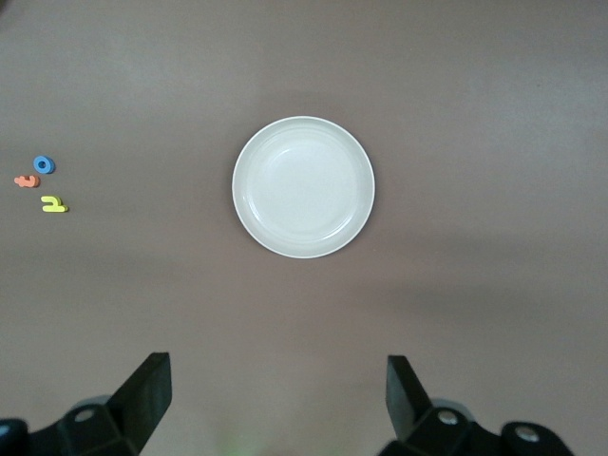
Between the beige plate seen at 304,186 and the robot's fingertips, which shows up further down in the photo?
the robot's fingertips

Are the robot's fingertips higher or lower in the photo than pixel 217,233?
lower

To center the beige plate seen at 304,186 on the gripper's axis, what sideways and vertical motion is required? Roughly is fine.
1 cm to the right, 8 cm up

